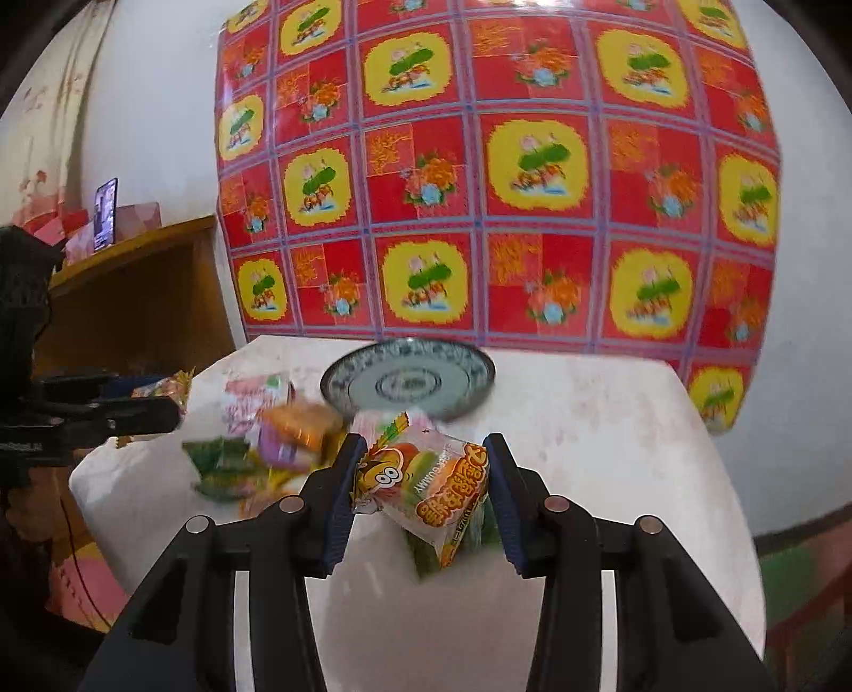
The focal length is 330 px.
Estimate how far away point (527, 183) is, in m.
0.321
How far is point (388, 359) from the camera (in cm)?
38.6
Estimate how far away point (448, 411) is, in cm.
28.0
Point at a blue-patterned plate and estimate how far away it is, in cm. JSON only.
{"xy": [409, 378], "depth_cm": 34.5}
